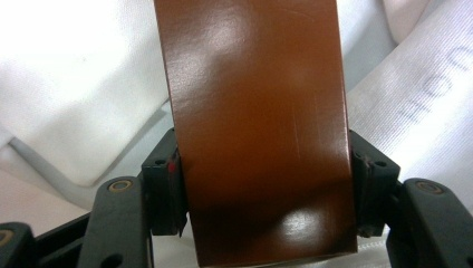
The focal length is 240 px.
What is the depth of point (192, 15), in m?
0.072
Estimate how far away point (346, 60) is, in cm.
12.9
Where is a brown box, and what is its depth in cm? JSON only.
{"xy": [257, 122], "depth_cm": 7.5}
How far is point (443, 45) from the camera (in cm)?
9.3
